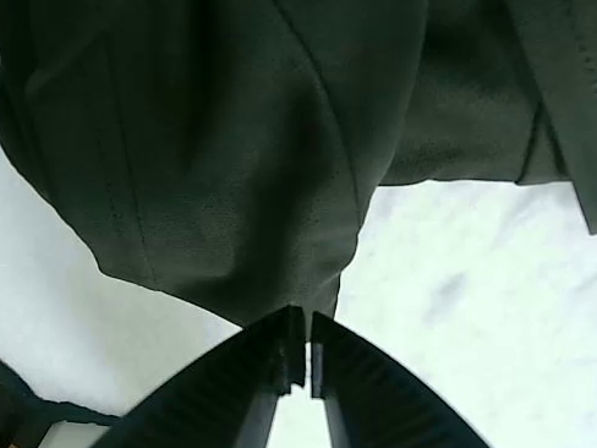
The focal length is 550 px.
What depth does the camera see the point at <159, 21> at (centimeters)? Answer in a sentence.
It's roughly 13.2 cm from the lens.

Could you estimate how far the point at <381, 440> is from the camera (centimeters)? Tell me briefly.
9.0 cm from the camera.

What depth does the camera see the point at <500, 227> at (centimeters)? Tell me briefly.
Maybe 15.7 cm.

The point at <581, 388> is further than the point at <284, 351> by how much (centimeters)? Answer in a sentence.
It's 6.2 cm farther away.

